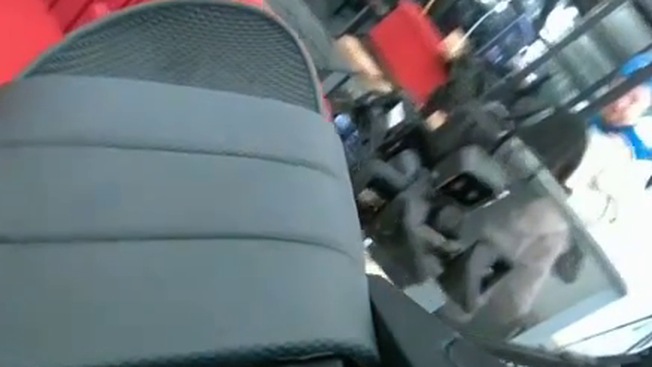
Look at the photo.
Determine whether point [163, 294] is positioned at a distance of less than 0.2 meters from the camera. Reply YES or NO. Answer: YES
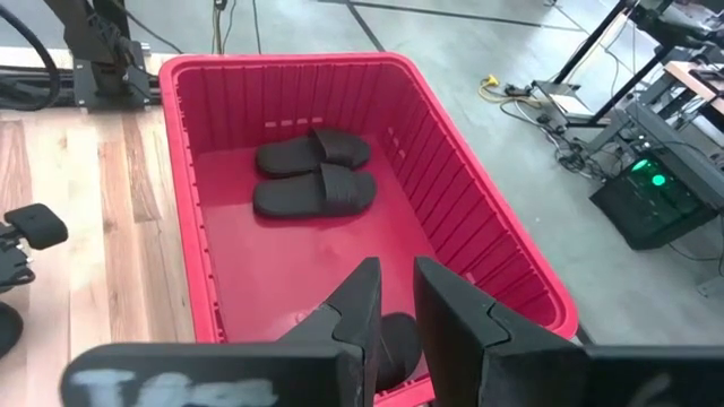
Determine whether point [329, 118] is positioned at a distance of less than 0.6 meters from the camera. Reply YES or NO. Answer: NO
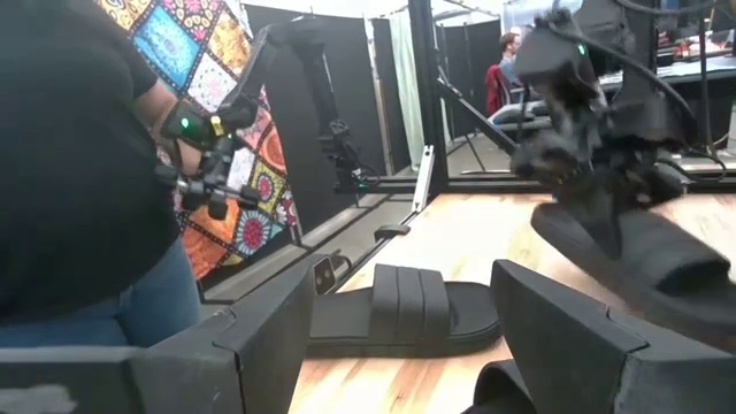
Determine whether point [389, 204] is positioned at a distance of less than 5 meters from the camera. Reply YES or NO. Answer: YES
